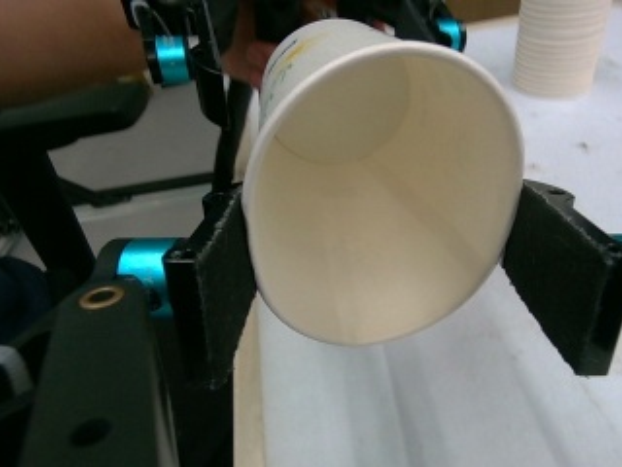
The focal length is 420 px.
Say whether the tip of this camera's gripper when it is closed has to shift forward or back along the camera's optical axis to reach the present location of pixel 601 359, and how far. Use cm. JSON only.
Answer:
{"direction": "back", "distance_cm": 3.8}

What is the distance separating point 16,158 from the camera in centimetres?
43.3

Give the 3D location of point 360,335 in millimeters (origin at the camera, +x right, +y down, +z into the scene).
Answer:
(12, 25, 101)

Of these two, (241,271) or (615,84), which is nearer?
(241,271)

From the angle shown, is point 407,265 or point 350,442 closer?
point 407,265

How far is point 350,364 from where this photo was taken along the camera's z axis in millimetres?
206

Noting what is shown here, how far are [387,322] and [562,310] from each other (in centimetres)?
4.0

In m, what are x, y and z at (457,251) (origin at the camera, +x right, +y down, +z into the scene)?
(0.038, 0.005, 0.106)

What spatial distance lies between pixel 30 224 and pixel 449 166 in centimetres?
49.3

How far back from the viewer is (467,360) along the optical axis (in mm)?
195

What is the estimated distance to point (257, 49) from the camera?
23.1 centimetres

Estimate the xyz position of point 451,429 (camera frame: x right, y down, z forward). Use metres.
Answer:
(0.060, 0.083, 0.174)

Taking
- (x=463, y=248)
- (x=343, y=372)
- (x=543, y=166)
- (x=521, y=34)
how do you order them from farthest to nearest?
1. (x=521, y=34)
2. (x=543, y=166)
3. (x=343, y=372)
4. (x=463, y=248)

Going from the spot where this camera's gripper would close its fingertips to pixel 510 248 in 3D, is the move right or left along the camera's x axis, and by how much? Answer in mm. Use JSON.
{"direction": "right", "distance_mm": 29}

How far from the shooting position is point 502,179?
92 millimetres

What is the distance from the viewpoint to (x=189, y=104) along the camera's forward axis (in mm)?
2107

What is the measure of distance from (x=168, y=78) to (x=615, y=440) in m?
0.220

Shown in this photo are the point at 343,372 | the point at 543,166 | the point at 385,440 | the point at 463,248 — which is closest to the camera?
the point at 463,248

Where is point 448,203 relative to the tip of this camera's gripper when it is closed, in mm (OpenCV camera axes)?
(18, -15, 0)

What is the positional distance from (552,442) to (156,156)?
5.783ft

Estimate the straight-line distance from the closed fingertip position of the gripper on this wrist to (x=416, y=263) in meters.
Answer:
0.010

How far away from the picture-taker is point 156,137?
186.7 cm

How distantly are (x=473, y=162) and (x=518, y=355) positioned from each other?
0.437ft

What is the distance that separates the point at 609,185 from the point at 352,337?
26.1 cm

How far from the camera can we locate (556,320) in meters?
0.080

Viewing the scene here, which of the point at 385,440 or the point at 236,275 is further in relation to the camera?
the point at 385,440

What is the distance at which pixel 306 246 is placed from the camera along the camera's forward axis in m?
0.109
